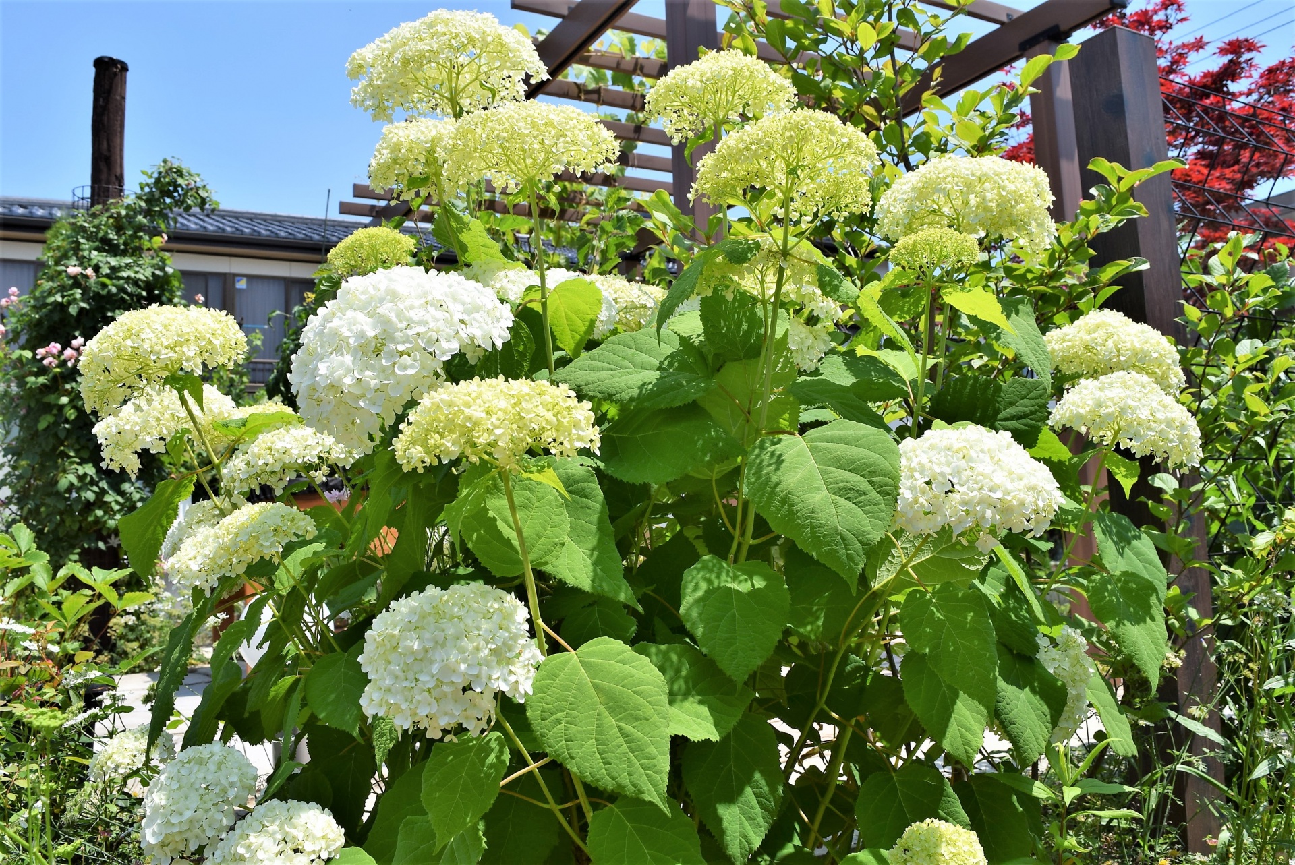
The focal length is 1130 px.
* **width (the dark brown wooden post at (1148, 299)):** 5 in.
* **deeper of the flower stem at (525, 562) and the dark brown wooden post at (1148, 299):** The dark brown wooden post.
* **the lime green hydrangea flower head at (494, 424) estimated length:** 6 in.
